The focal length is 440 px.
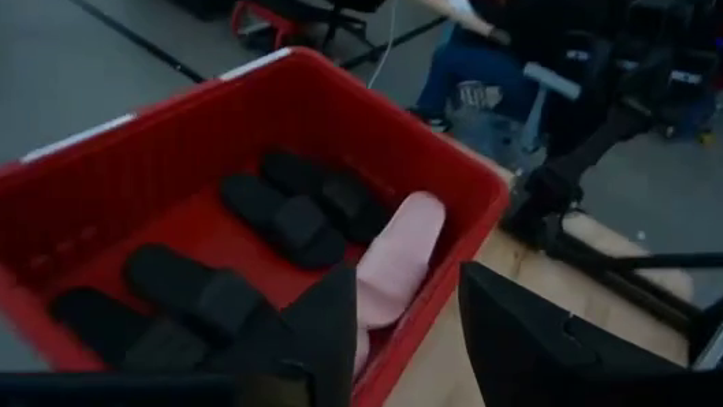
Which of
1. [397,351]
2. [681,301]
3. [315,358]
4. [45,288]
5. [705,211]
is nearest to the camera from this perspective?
[315,358]

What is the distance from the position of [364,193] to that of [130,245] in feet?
1.241

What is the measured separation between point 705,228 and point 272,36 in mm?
3031

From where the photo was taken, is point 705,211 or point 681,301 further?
point 705,211

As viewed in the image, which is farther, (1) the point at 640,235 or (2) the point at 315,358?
(1) the point at 640,235

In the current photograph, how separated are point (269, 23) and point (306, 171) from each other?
2236 mm

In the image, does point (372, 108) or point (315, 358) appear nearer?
point (315, 358)

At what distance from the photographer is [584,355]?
0.060 metres

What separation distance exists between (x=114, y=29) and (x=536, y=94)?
2.246 metres

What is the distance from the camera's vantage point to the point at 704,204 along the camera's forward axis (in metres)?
2.963

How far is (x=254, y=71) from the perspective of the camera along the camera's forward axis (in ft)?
2.205

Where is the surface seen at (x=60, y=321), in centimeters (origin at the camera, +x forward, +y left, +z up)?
(51.6, 35.1, -13.8)

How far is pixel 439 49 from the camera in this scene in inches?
86.07

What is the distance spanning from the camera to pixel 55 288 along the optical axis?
1.852 ft

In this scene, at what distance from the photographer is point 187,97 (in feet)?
1.946

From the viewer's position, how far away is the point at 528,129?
2.009 m

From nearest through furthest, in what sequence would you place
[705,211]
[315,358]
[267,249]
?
[315,358] → [267,249] → [705,211]

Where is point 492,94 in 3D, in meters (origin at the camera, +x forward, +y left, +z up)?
(2.041, -0.608, 0.503)

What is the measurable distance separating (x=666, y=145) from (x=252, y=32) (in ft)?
10.598

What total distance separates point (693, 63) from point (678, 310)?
1.706 feet

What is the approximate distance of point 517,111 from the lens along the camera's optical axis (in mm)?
2047

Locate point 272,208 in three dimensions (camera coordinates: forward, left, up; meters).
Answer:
(0.729, 0.145, -0.008)

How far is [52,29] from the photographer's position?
2.302 metres
